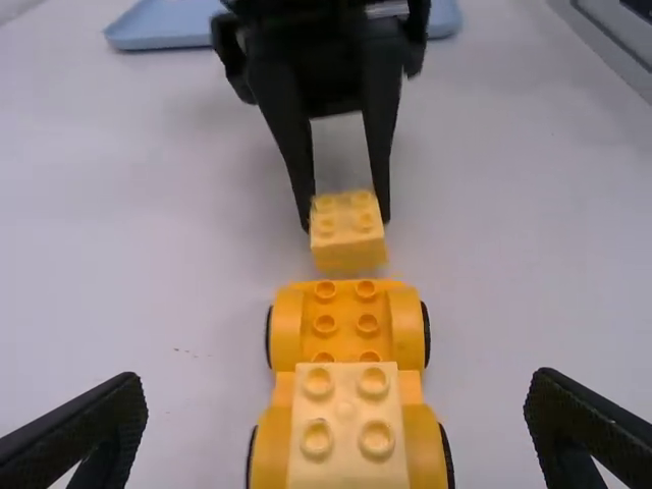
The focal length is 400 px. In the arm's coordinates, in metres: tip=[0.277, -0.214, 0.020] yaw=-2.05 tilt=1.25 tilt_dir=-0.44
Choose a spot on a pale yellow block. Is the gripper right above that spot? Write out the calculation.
Pale yellow block: pixel (346, 439)
Where the gripper would land: (345, 426)
Error right in the picture ~ 0.001 m
Error up in the picture ~ -0.004 m
Picture right, in the arm's axes = (cos(yaw), sin(yaw)) = (cos(-2.05), sin(-2.05)) = (-0.461, -0.887)
Picture up, in the arm's axes = (-sin(yaw), cos(yaw)) = (0.887, -0.461)
Move = error right * picture right + error up * picture up = 0.001 * (-0.461, -0.887) + (-0.004) * (0.887, -0.461) = (-0.004, 0.001) m
New position = tip + move = (0.277, -0.214) + (-0.004, 0.001) = (0.273, -0.213) m
Distance to move = sqrt((-0.004)**2 + 0.001**2) = 0.004 m
Lined up (within 0.02 m)? 0.004 < 0.02, so yes
